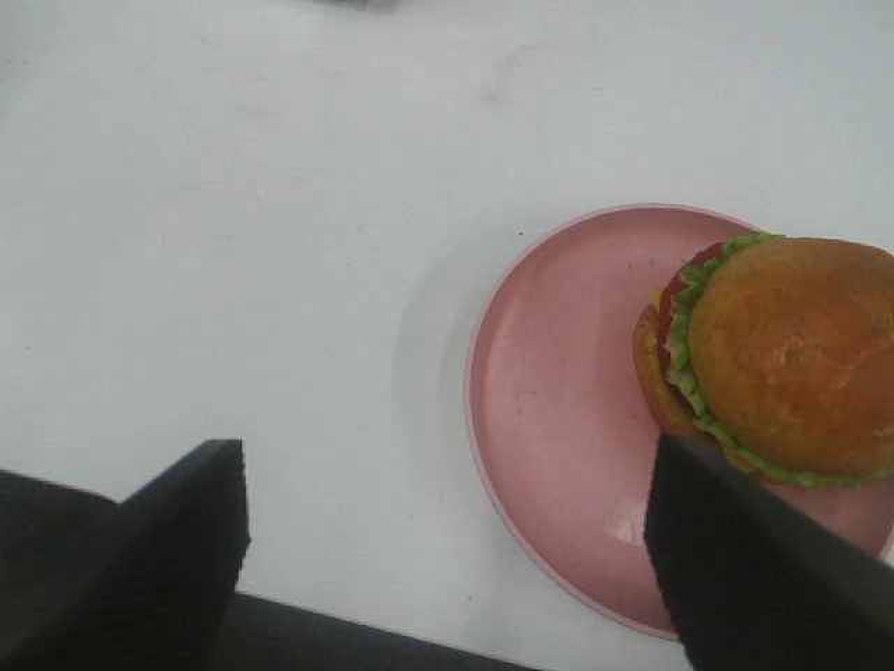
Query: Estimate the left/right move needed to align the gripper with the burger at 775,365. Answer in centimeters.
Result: right by 12.4
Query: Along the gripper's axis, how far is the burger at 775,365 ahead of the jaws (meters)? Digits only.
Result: 0.131
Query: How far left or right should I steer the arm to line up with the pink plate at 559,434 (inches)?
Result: right by 2.3
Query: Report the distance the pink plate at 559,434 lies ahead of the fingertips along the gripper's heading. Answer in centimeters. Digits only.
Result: 19.1
